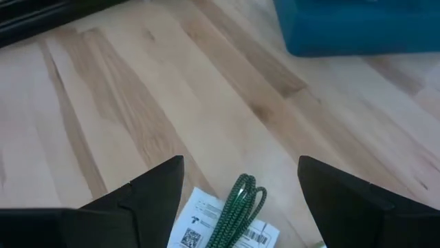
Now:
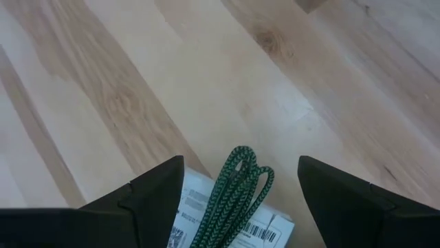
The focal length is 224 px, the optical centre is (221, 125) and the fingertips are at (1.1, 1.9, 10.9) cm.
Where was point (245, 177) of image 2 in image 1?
[248, 193]
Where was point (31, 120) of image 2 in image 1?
[80, 149]
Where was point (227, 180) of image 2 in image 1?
[235, 196]
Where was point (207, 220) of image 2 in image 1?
[220, 226]
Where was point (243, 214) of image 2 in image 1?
[245, 221]
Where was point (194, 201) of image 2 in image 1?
[210, 212]
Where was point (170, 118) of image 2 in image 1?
[191, 156]
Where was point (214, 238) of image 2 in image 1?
[224, 239]
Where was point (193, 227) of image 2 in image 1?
[208, 231]
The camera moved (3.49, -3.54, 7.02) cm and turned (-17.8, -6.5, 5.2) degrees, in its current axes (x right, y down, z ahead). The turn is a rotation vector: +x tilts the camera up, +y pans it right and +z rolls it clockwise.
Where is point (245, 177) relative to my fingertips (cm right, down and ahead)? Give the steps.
In image 1: (248, 193)
Lens distortion: small
Corrected for the turn = (248, 193) rotated by (17.8, 6.5, -5.2) degrees = (276, 118)
Parallax in y = 118 - 177 = -59 px
Pixels from centre = 118 - 125 = -7 px
Depth = (focal length × move down - pixels from centre × move ahead) / parallax = (224 × (-3.54) - (-7) × 7.02) / (-59) = (-792.96 - (-49.14)) / (-59) = -743.82 / (-59) = 12.6 cm
Right of the camera = (x - centre x) × depth / focal length = (245 - 221) × 12.6 / 224 = 1.3 cm
Down from the camera = (y - centre y) × depth / focal length = (177 - 125) × 12.6 / 224 = 2.9 cm
From the fingertips = (right, down, depth) - fingertips = (1.3, 2.9, 12.6) - (1.1, 1.9, 10.9) = (0.2, 1.0, 1.7) cm
Would the fingertips close on that exact spot? maybe
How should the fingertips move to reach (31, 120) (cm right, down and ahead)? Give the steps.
In image 1: (80, 149)
Lens distortion: small
Corrected for the turn = (80, 149) rotated by (17.8, 6.5, -5.2) degrees = (112, 90)
Parallax in x = 112 - 31 = 81 px
Pixels from centre = 112 - 221 = -109 px
Depth = (focal length × move right - pixels from centre × move ahead) / parallax = (224 × 3.49 - (-109) × 7.02) / 81 = (781.76 - (-765.18)) / 81 = 1546.94 / 81 = 19.1 cm
Right of the camera ≈ -16.4 cm
Down from the camera ≈ -0.4 cm
From the fingertips = (right, down, depth) - fingertips = (-16.4, -0.4, 19.1) - (1.1, 1.9, 10.9) = (-17.5, -2.3, 8.2) cm
Would the fingertips close on that exact spot? no
